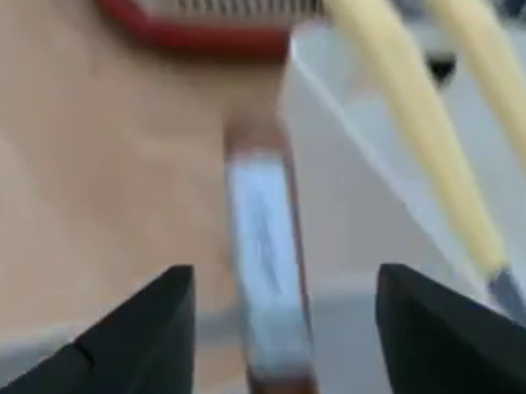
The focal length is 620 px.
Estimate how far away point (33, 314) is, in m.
0.207
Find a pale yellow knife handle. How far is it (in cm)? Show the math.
Position in the image: (360, 8)
Opposite edges: (401, 133), (445, 108)
Span in pixels = √((445 - 401)² + (133 - 108)²) = 51 px
Physical span ≈ 1.7 cm
Depth = focal length × physical span / span in pixels = 620 × 1.7 / 51 = 20.7 cm
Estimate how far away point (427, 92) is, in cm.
21.4
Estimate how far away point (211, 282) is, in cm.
23.7
